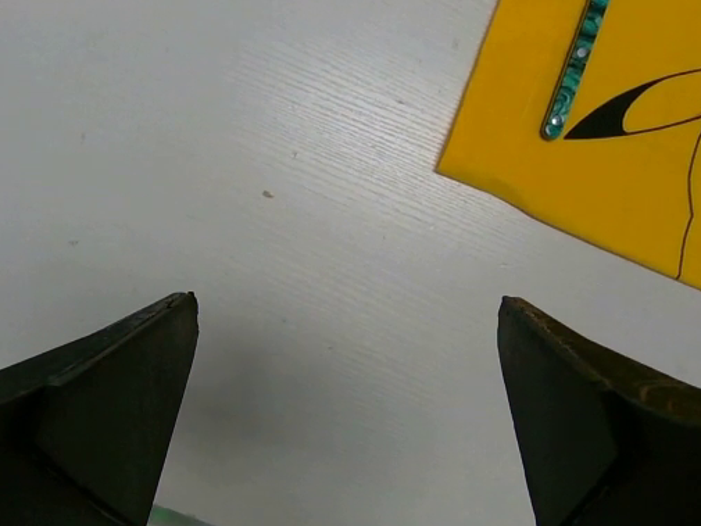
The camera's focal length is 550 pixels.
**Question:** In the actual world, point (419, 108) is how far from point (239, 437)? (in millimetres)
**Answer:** Roughly 238 millimetres.

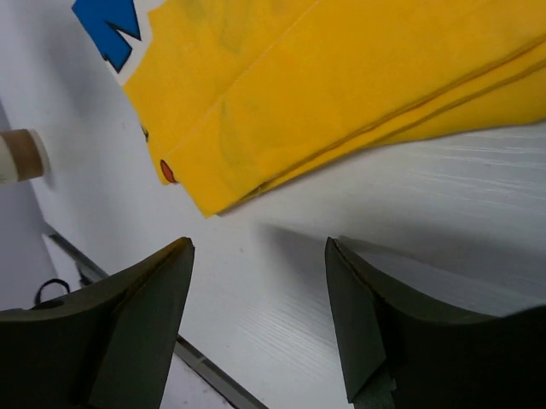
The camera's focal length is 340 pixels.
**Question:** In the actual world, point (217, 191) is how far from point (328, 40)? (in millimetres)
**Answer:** Roughly 96 millimetres.

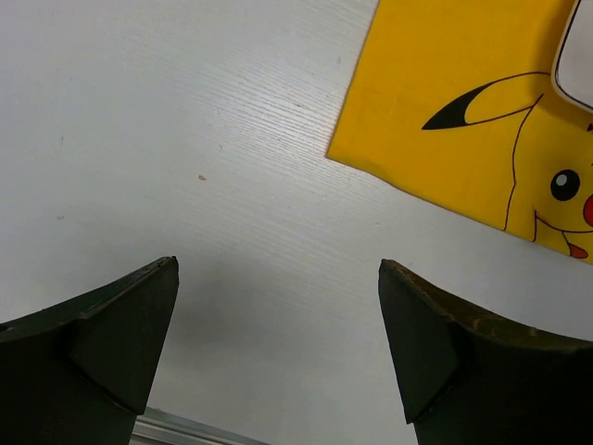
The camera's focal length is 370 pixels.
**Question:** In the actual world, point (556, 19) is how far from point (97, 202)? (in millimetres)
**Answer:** Roughly 429 millimetres.

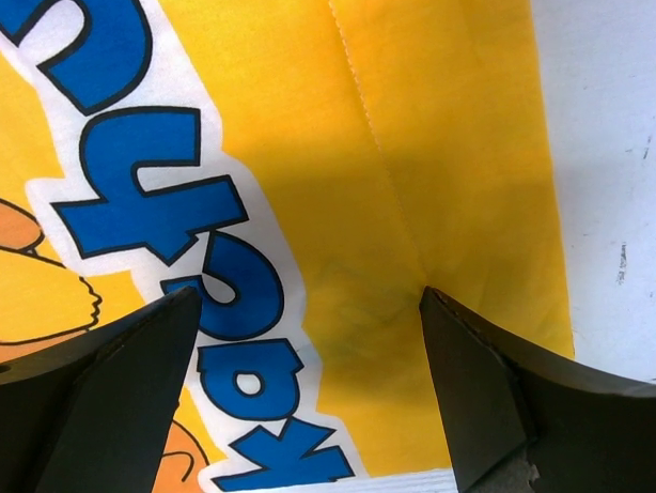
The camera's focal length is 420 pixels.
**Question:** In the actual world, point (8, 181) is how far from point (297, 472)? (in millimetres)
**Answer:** Roughly 172 millimetres.

